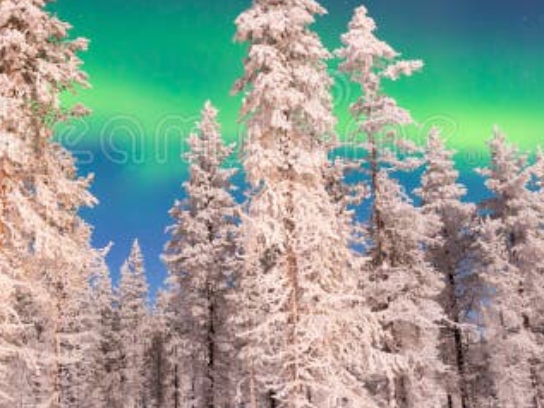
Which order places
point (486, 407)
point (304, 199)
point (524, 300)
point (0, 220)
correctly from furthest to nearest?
point (486, 407) > point (524, 300) > point (304, 199) > point (0, 220)

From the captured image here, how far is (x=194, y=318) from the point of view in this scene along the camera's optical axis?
120ft

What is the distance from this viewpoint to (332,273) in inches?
765

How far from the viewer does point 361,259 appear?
2073 cm

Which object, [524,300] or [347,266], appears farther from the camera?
[524,300]

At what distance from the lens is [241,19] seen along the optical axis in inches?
763

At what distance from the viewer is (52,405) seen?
2633 cm

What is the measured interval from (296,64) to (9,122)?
29.2 feet

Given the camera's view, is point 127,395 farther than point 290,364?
Yes

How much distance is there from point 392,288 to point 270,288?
29.2ft

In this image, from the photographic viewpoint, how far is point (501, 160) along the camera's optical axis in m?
35.4

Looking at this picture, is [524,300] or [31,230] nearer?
[31,230]

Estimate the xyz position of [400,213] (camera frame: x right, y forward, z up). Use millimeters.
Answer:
(5440, 27768, -245)

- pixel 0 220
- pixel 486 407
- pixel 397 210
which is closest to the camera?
pixel 0 220

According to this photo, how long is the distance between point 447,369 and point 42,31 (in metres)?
26.3

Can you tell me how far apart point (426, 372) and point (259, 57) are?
18.3 m

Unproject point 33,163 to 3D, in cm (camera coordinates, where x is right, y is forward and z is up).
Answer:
(-655, 1662, 113)

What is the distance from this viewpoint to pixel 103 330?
2498 inches

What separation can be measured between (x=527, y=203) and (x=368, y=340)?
19242mm

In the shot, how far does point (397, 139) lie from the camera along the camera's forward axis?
26089 mm

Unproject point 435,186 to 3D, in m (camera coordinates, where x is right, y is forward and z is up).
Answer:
(8.99, 36.01, 1.21)

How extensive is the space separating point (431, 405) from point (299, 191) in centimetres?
1514

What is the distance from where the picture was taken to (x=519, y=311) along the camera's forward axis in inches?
1288
